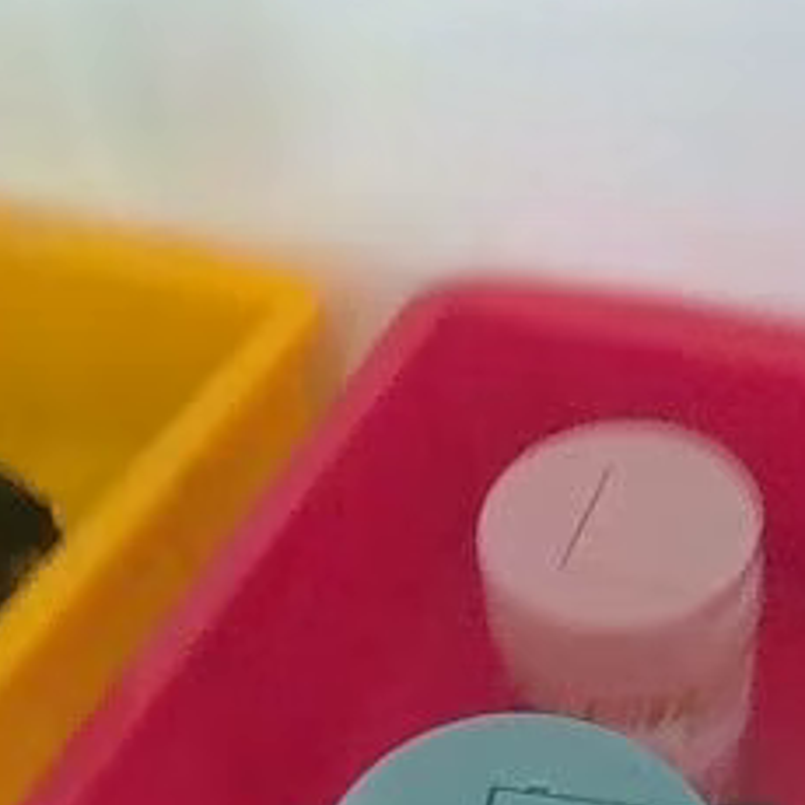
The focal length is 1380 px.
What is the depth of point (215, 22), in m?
0.31
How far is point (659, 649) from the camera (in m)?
0.23
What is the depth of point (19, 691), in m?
0.26
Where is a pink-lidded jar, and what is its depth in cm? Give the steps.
Position in the image: (617, 537)
Opposite edges: (488, 609), (761, 609)
Apparent size = 761 − 488 = 273 px
Real size ≈ 4.7 cm
Distance = focal length × real size / apparent size = 1380 × 4.7 / 273 = 23.8 cm
